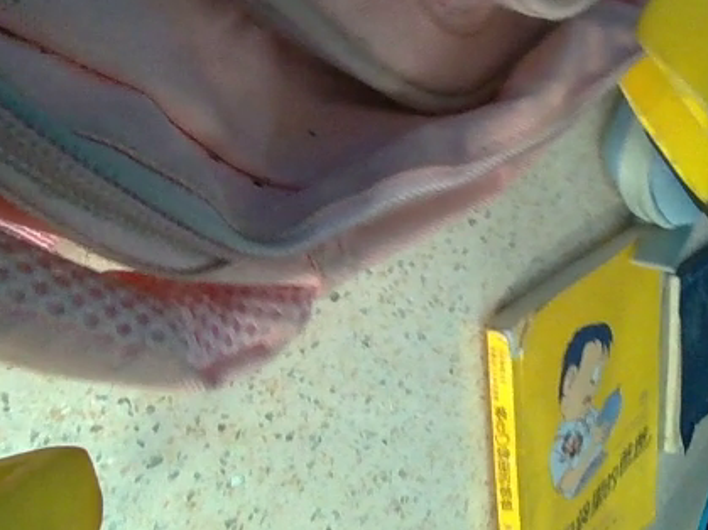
Query: How far into the scene is point (448, 356), counting from the camera (centimetres)?
Result: Approximately 26.1 cm.
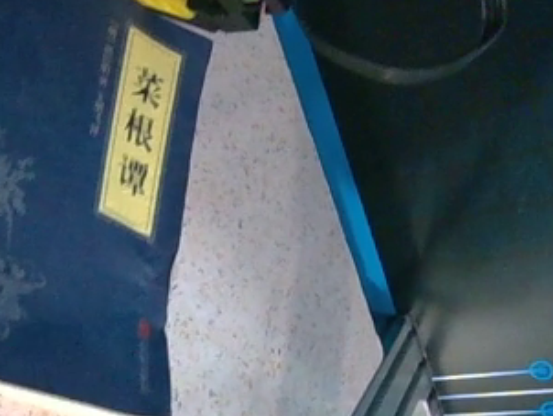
Query: How far into the scene is point (498, 314), counting from the camera (centimetres)?
Result: Approximately 57.3 cm.
